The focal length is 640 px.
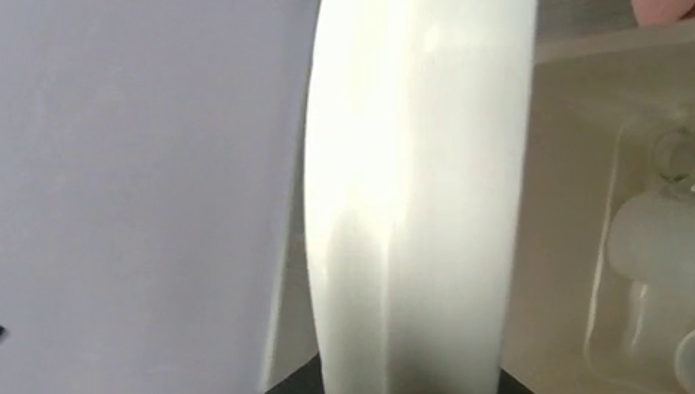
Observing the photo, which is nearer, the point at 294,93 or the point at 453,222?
the point at 453,222

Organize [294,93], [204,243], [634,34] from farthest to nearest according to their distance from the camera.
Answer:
[294,93] → [204,243] → [634,34]

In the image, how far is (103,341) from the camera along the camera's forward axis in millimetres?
820

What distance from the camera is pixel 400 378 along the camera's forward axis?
6.6cm

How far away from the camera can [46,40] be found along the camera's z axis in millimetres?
769

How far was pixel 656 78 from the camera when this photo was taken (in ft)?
1.128

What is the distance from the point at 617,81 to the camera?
1.197 ft

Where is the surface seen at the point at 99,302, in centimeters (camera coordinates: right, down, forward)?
(-30.4, 13.1, 81.5)

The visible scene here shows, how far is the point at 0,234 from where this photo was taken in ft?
2.462

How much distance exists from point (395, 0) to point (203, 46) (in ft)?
2.782

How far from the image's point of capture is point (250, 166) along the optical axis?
3.018ft

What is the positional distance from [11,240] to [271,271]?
12.75 inches

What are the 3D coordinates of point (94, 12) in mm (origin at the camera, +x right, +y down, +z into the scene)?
(-293, -215, 795)

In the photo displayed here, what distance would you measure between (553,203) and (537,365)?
0.103m

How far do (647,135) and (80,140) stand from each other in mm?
643

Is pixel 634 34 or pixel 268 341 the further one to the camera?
pixel 268 341

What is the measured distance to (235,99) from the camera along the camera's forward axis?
2.957 ft

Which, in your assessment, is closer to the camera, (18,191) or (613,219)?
(613,219)

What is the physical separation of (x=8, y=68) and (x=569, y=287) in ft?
2.137

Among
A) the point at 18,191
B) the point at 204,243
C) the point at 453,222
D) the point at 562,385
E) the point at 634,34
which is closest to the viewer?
the point at 453,222

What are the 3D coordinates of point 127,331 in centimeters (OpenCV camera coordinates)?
(-27.8, 17.3, 83.5)

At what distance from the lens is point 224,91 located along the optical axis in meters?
0.891

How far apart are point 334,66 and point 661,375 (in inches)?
16.65
